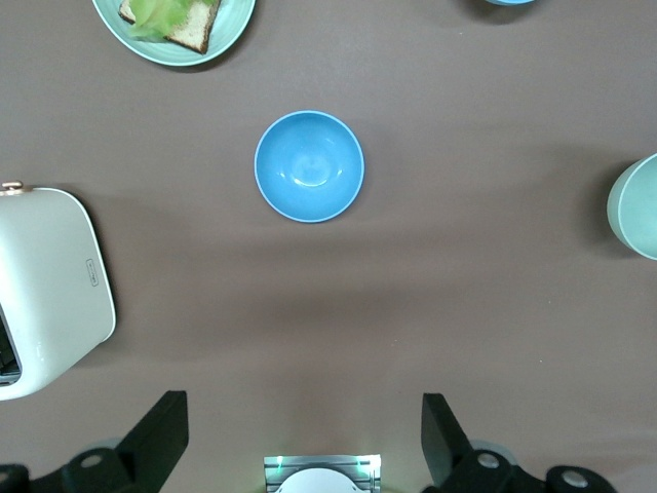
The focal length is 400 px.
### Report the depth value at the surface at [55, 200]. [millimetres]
509 mm

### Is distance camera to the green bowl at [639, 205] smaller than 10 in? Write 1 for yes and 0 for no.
0

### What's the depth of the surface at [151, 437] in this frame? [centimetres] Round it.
12 cm

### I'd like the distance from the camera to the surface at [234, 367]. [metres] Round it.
0.62 m

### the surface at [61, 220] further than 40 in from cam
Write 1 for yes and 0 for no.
0

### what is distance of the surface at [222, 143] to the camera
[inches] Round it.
21 in

